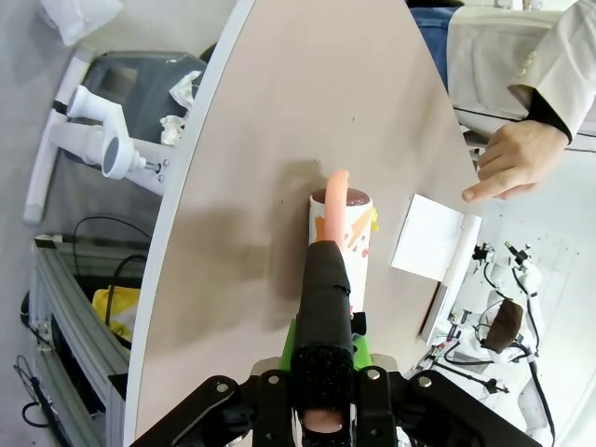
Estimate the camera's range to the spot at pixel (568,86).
32.6 centimeters
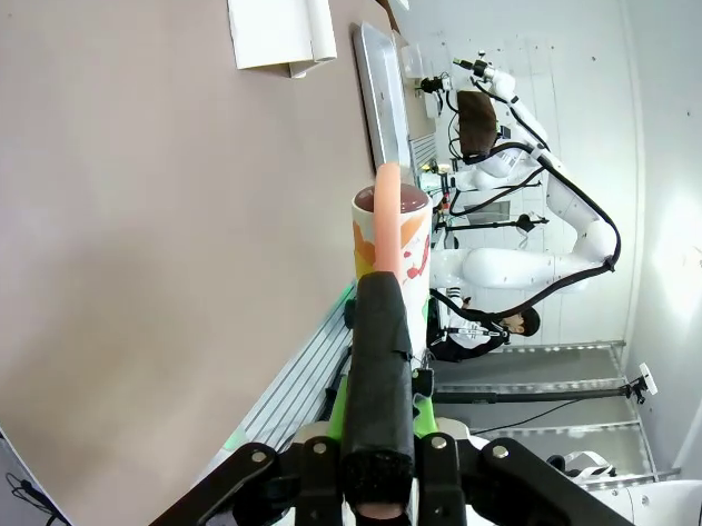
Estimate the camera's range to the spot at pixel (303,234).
51.9 centimeters
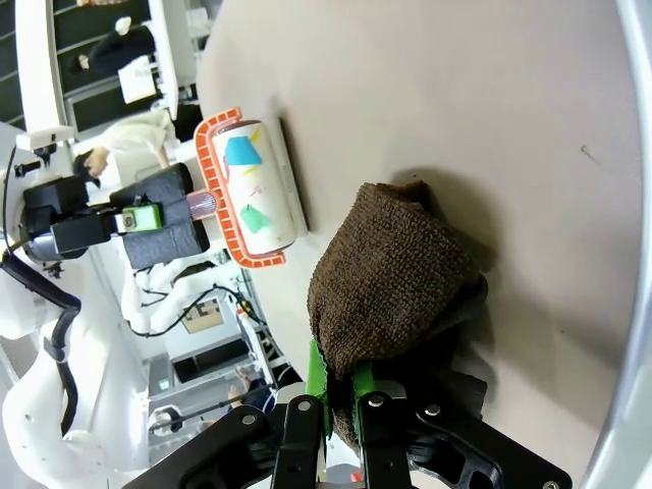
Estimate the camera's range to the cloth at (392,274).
13.1 centimeters
